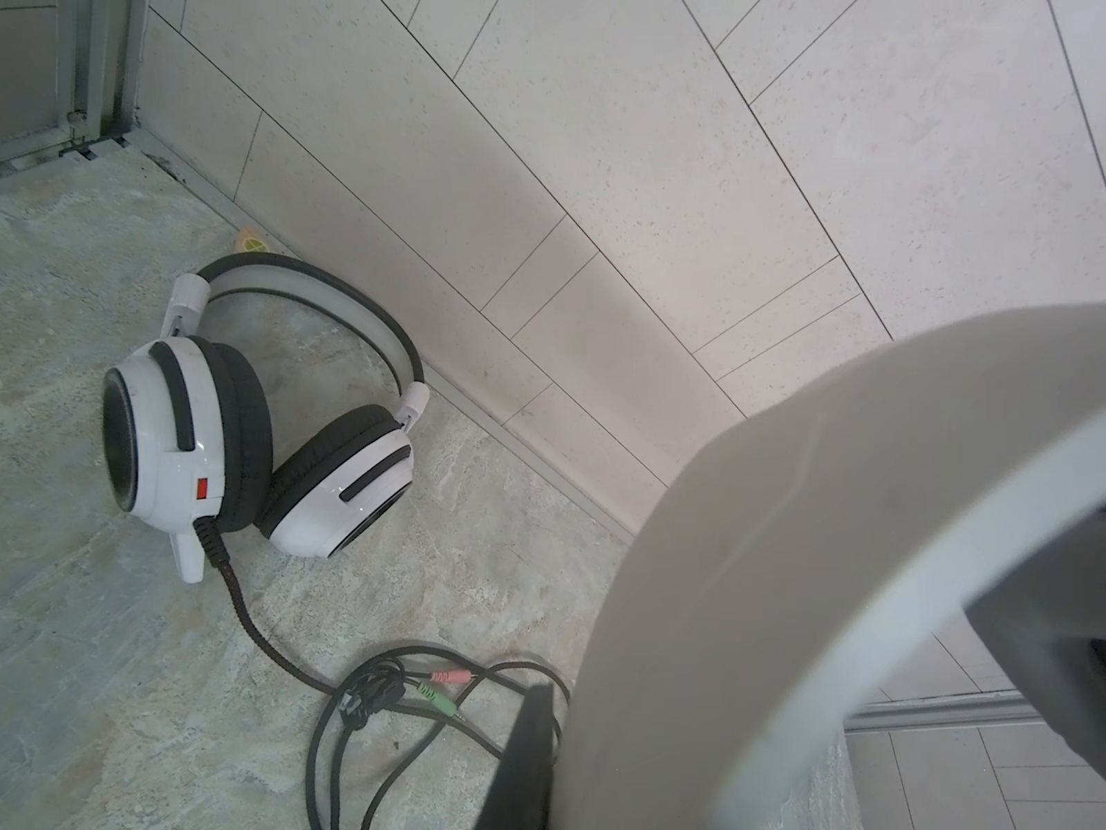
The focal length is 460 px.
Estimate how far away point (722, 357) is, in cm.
42.4
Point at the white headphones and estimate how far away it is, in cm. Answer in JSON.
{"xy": [187, 430], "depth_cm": 21.8}
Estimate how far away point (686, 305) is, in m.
0.397
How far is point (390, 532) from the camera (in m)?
0.365
